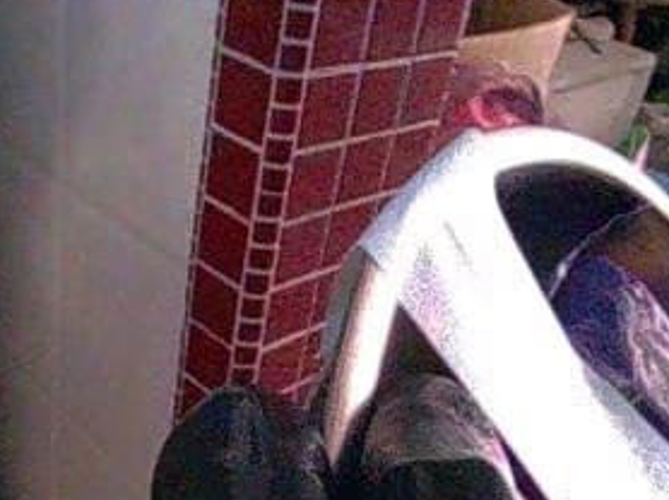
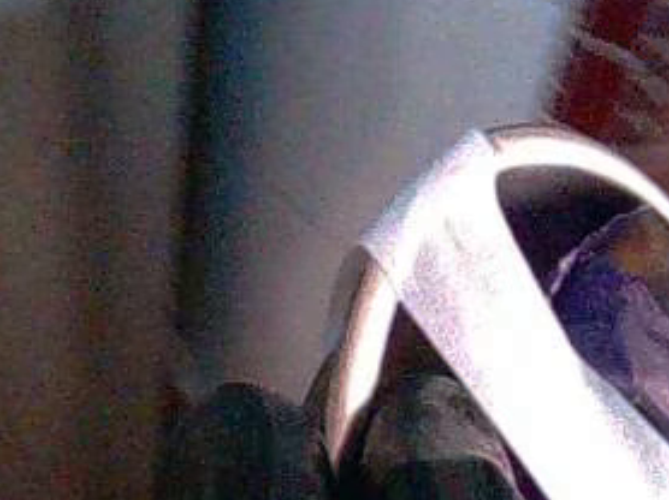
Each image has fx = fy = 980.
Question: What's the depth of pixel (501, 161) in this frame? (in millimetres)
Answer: 130

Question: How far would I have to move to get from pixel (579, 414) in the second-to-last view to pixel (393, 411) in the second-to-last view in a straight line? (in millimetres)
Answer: 39

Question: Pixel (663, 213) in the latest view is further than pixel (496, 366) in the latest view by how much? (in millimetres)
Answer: 62

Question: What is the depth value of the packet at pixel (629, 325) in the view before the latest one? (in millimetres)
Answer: 153

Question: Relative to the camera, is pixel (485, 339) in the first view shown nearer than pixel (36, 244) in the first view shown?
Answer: Yes.

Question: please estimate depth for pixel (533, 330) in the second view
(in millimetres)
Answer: 117

